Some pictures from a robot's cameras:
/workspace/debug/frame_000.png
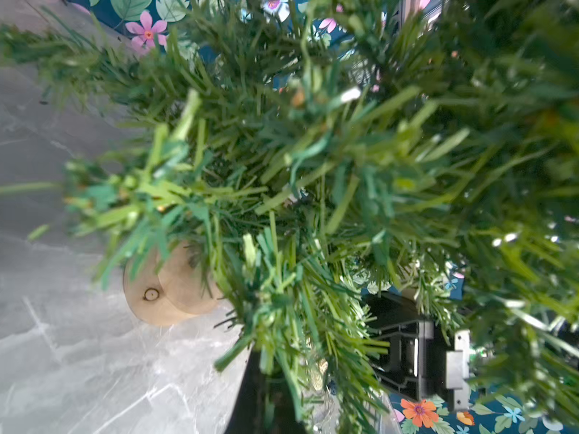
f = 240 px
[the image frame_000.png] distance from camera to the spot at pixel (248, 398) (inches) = 2.6
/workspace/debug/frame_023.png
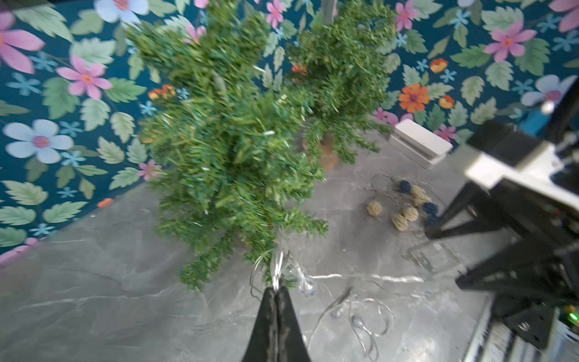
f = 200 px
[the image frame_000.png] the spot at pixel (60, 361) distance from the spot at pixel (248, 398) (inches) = 6.9
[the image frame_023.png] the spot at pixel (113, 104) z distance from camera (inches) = 17.8
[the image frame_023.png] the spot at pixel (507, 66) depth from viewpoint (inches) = 19.3
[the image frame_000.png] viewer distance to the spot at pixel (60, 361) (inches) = 6.0
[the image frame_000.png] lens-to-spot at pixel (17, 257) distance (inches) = 6.0
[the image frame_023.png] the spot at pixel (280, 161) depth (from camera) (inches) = 7.7
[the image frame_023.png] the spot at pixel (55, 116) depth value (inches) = 15.7
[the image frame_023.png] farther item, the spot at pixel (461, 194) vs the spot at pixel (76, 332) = spot at pixel (76, 332)
